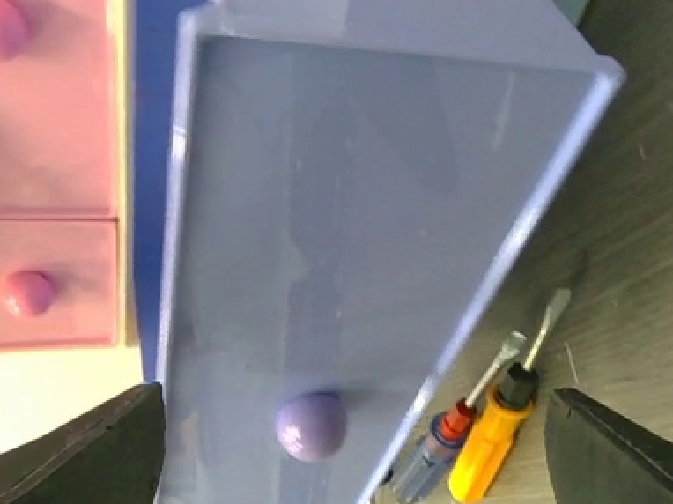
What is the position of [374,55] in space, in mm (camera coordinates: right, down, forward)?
(7, -36, 130)

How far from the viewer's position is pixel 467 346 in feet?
1.114

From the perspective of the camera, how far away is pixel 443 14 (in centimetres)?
14.1

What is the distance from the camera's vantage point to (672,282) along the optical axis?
21.3cm

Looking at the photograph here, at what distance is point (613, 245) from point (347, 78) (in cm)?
14.6

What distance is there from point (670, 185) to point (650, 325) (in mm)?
45

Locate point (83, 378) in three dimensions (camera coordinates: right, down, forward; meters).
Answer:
(-0.340, 0.170, 0.930)

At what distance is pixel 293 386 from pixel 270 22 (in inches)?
4.13

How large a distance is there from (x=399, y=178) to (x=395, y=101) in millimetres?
19

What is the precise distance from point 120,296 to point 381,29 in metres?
0.221

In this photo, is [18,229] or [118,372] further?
[118,372]

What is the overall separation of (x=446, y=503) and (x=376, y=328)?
0.213 metres

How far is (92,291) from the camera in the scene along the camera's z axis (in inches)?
12.26

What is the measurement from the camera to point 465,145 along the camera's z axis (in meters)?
0.149

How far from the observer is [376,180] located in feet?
0.494

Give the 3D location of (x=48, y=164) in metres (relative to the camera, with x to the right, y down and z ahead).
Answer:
(-0.108, -0.032, 0.266)

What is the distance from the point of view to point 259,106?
0.437 feet

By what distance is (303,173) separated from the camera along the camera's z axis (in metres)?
0.146

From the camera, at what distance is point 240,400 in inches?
7.66

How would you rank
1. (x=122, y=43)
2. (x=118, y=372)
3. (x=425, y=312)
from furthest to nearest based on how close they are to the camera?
(x=118, y=372), (x=122, y=43), (x=425, y=312)

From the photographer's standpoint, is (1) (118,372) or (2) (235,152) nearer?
(2) (235,152)

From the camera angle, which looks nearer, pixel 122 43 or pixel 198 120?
pixel 198 120

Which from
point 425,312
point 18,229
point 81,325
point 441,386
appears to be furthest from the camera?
point 441,386
